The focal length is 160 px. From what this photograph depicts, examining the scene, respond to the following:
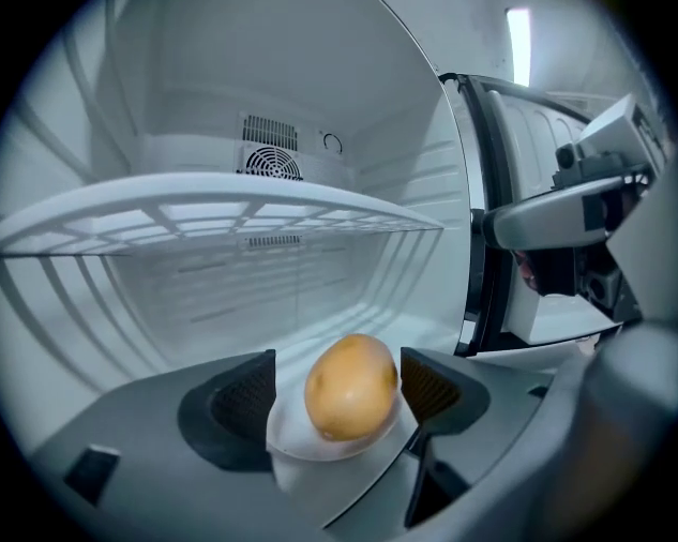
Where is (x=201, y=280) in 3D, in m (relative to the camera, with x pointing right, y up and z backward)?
(-0.169, -0.012, -0.165)

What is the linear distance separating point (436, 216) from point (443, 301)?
0.447ft

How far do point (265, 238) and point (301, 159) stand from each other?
0.15 m

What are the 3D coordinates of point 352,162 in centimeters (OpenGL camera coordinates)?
(2.9, 23.1, -30.4)

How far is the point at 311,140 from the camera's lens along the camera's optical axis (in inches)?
9.51

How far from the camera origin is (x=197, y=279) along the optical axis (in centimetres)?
16.1

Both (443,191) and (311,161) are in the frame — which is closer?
(443,191)

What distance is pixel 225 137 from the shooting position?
152 mm

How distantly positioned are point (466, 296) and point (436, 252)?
8.3cm

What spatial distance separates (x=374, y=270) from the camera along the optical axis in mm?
319

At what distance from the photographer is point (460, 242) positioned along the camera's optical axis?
20.6cm

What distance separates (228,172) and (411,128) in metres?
0.29

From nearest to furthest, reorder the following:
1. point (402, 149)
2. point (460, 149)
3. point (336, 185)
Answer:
1. point (460, 149)
2. point (402, 149)
3. point (336, 185)

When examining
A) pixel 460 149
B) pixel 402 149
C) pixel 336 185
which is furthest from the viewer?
pixel 336 185

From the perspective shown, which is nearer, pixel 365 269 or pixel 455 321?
pixel 455 321

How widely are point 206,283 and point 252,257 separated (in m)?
0.07

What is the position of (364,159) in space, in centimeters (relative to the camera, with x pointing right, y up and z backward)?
(5.2, 22.6, -28.5)

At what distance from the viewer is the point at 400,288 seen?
28.6cm

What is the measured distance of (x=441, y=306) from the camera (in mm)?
236

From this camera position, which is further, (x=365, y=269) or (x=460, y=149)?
(x=365, y=269)

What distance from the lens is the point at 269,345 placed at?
23.0 cm

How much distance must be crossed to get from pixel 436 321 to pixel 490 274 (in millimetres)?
114

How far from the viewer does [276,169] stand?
0.21 m
